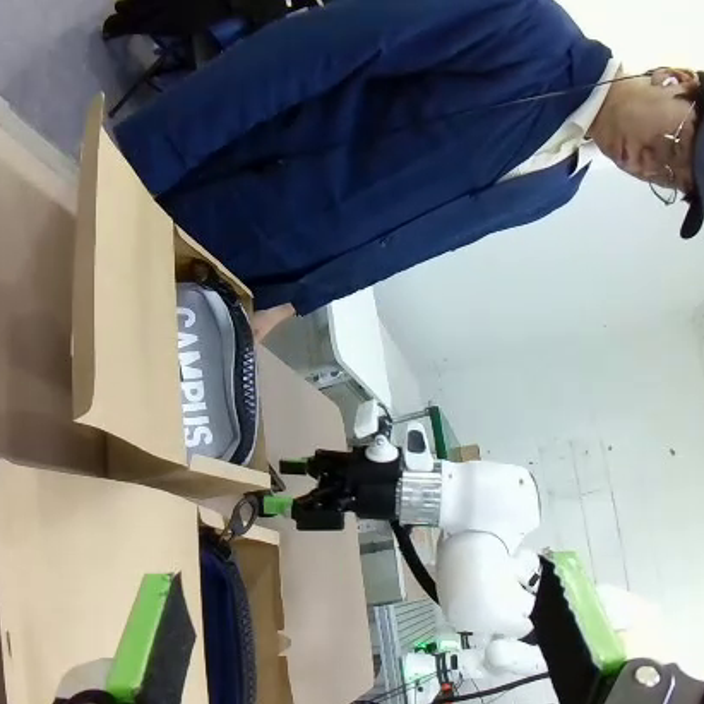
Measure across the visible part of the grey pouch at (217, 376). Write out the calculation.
True size: about 17.9 cm
Edge pixels: (213, 281), (222, 457)
Size in the image = sqrt((222 - 213)^2 + (457 - 281)^2) = 176 px
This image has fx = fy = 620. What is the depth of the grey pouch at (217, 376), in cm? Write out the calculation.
Depth = focal length * true size / size in the image = 620 * 17.9 / 176 = 63.1 cm
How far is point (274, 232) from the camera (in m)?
0.805
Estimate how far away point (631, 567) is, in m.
3.263
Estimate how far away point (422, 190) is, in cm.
75.8
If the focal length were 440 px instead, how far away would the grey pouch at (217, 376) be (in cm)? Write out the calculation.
Depth = focal length * true size / size in the image = 440 * 17.9 / 176 = 44.7 cm
